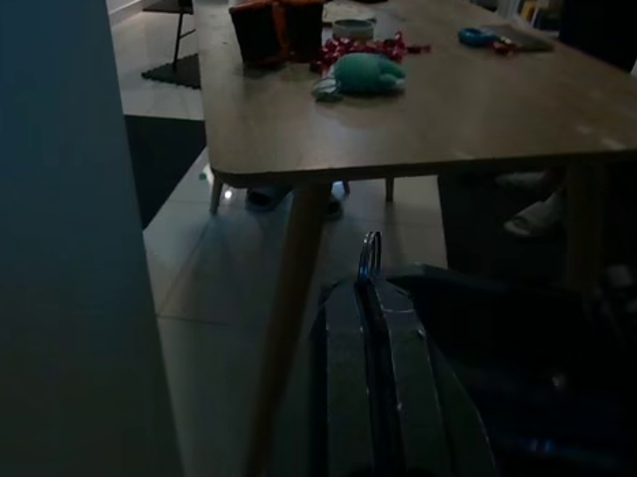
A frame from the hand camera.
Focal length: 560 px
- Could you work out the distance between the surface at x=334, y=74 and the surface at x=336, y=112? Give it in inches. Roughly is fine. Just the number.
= 4
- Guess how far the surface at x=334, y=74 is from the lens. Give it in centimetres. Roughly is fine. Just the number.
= 75
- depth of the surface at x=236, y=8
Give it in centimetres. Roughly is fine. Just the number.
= 79
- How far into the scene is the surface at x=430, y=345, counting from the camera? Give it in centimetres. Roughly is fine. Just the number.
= 8
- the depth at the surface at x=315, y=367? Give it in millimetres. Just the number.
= 80
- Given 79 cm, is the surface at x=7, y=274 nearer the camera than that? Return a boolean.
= true
